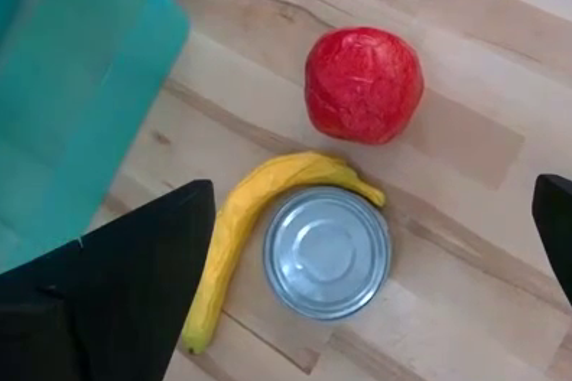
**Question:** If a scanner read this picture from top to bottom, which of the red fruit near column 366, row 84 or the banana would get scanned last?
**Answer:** The banana

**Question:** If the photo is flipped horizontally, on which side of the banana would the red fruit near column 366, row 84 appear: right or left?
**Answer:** Left

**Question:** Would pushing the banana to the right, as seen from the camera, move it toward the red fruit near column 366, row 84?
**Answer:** Yes

